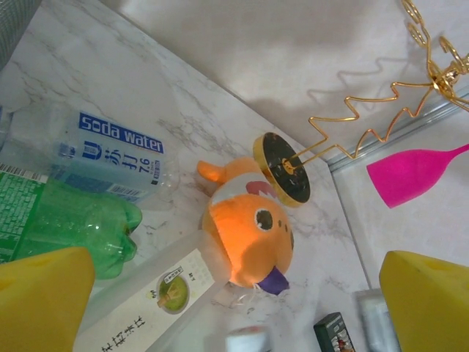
Against the orange toy, is the green bottle farther from or nearer to the camera? Reply farther or closer. Answer: Closer.
Imagine someone sliding the green bottle over to the orange toy. Right or left, in the image? Answer: Right.
